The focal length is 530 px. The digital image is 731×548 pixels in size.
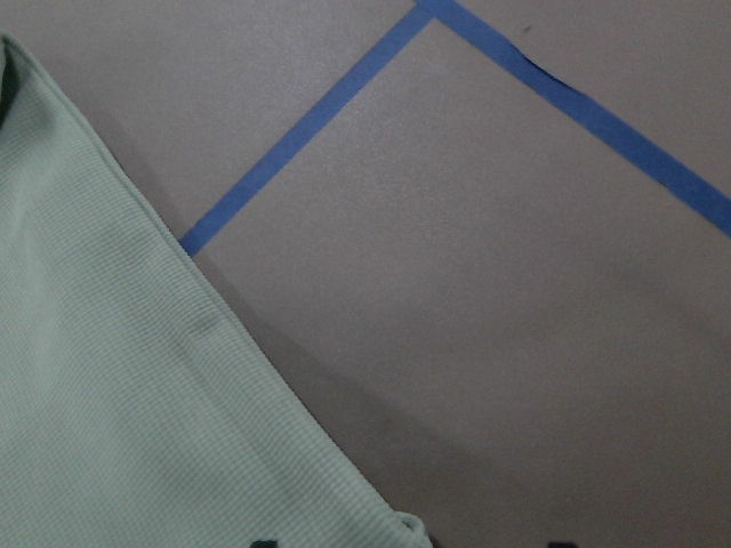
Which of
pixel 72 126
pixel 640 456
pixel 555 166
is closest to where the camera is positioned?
pixel 640 456

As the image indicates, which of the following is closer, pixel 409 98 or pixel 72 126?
pixel 409 98

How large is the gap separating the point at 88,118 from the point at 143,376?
0.131m

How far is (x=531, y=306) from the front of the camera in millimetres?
175

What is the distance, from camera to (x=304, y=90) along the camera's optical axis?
21.8 centimetres

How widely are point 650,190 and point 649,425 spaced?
0.076 m

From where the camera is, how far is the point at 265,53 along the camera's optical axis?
227mm

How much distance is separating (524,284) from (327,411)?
80 millimetres

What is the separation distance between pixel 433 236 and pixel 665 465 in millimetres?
101

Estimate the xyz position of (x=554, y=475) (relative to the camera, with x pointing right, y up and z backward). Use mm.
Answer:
(58, -62, -162)

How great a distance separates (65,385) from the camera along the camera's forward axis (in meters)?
0.198

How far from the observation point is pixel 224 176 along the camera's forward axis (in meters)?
0.218

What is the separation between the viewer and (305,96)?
217mm

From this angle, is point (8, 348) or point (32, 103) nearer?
point (8, 348)

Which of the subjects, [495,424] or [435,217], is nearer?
[495,424]

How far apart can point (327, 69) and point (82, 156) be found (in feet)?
0.364

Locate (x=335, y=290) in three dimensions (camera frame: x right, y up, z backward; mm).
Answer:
(-12, -7, -194)

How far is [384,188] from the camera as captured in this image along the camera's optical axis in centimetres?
19.8

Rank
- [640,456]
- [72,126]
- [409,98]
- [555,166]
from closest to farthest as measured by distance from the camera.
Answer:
[640,456], [555,166], [409,98], [72,126]

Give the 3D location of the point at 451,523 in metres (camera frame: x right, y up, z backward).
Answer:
(0.027, -0.079, -0.166)

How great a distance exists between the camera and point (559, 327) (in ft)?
0.564

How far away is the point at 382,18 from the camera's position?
0.217 metres

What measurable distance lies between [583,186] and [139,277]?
166 mm
